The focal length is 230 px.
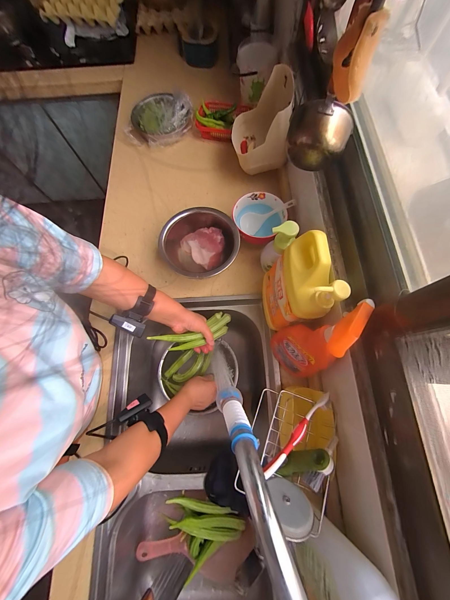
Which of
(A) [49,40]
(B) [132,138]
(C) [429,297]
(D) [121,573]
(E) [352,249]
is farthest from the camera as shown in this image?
(A) [49,40]

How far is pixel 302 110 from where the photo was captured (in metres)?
0.325

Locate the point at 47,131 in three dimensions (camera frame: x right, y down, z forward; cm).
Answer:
(-92.1, -87.7, 117.6)

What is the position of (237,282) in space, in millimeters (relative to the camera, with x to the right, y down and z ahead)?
(34, -47, 612)

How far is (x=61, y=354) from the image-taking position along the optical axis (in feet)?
0.906

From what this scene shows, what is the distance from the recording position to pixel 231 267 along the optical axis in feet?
2.049

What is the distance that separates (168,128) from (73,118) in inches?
28.94

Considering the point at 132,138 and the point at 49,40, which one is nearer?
the point at 132,138

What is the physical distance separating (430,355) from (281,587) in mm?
251

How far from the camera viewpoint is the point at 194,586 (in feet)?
1.804

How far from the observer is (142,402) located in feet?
1.550

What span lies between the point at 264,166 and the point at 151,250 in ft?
1.346

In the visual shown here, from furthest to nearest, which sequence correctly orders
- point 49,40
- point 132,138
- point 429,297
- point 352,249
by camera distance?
point 49,40
point 132,138
point 352,249
point 429,297

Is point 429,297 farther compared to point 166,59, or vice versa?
point 166,59

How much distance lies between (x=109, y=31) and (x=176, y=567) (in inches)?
74.76

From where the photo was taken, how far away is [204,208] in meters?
0.594

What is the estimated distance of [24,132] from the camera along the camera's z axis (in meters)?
1.186

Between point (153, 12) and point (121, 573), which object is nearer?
point (121, 573)

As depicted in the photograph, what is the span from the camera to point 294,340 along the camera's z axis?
0.431 metres

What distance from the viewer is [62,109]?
3.575 ft

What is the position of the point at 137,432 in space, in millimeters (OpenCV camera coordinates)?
(-157, 237, 406)

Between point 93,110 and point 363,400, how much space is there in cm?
155.7

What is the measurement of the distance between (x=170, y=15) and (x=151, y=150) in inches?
32.69
